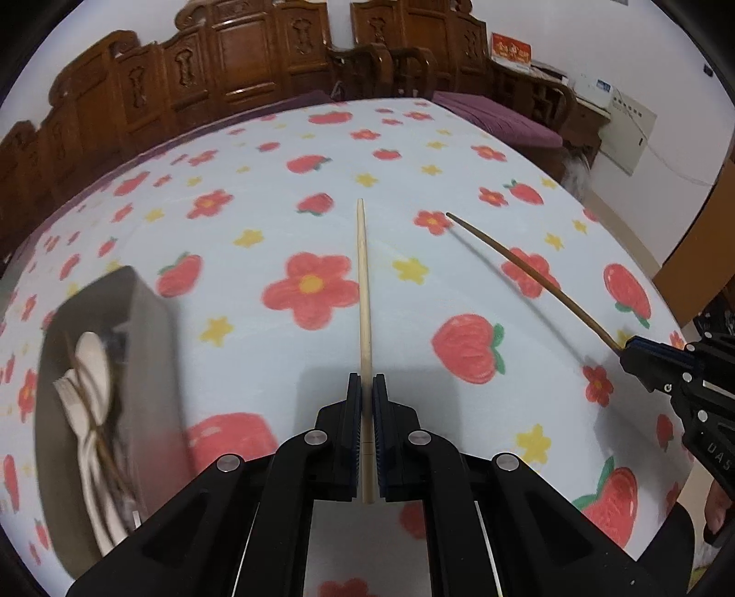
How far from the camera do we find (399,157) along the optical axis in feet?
1.023

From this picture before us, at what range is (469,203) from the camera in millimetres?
260

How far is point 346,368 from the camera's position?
0.165 metres

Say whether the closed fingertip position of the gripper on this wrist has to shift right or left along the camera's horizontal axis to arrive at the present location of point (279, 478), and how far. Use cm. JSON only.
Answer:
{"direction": "left", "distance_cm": 2.2}

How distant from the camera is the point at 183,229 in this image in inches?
9.50

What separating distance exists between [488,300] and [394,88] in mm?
642

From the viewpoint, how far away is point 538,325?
0.182 m

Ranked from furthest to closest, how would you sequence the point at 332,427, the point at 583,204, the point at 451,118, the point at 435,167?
the point at 583,204
the point at 451,118
the point at 435,167
the point at 332,427

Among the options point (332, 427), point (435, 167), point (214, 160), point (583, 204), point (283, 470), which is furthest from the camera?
point (583, 204)

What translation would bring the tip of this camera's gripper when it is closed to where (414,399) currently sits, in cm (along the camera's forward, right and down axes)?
(2.4, 2.7, 1.5)

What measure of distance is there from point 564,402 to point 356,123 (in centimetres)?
46.6

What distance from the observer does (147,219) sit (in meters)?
0.259

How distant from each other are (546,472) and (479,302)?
127 millimetres

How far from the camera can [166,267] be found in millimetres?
212

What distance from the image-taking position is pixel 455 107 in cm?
71.6

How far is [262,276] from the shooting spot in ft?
0.669

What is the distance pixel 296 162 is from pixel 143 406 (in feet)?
1.019

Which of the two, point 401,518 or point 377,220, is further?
point 377,220

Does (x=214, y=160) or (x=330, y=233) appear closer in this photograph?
(x=330, y=233)

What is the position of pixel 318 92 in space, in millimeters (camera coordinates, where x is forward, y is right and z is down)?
(857, -194, -874)

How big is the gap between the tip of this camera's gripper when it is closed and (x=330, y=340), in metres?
0.053

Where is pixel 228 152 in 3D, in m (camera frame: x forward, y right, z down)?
(0.342, -0.212, -0.243)

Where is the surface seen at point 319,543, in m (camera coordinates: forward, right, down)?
(0.108, -0.024, 0.120)

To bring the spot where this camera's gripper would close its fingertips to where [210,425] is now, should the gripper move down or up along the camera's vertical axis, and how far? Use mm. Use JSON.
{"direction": "down", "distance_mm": 34}

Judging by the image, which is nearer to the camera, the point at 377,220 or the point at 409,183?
the point at 377,220

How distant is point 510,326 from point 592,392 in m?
0.085

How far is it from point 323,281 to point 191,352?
0.358 ft
